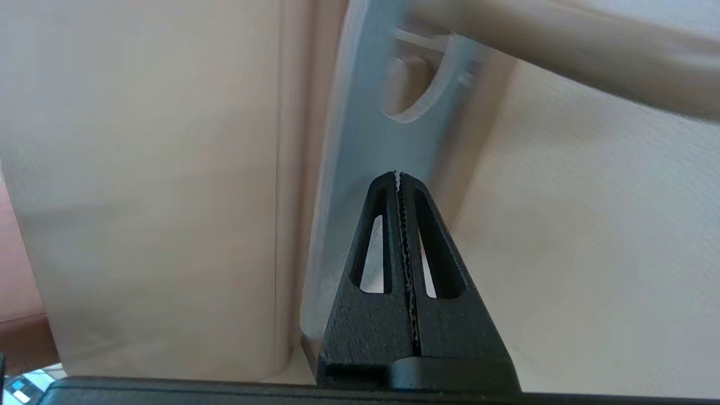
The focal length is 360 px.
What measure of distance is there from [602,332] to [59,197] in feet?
1.933

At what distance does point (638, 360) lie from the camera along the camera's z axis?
0.158 metres

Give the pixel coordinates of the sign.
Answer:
(360, 169)

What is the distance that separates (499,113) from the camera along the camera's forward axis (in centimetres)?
17.8

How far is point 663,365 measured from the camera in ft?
0.491

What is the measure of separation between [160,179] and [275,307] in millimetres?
426

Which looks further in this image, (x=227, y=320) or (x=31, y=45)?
(x=227, y=320)

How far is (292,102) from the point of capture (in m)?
0.566

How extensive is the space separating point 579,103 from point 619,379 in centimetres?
12.9

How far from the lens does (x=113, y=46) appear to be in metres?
0.402

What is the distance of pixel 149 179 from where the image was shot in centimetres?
51.6

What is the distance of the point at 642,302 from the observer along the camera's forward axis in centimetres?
15.0

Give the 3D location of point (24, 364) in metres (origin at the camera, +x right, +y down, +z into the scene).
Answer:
(-0.538, 0.256, 0.579)

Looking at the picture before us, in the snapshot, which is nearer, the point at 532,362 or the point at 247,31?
the point at 532,362

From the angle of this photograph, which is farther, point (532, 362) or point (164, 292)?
point (164, 292)

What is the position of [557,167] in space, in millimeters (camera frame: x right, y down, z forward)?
(91, -17, 166)

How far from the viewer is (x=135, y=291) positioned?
23.71 inches
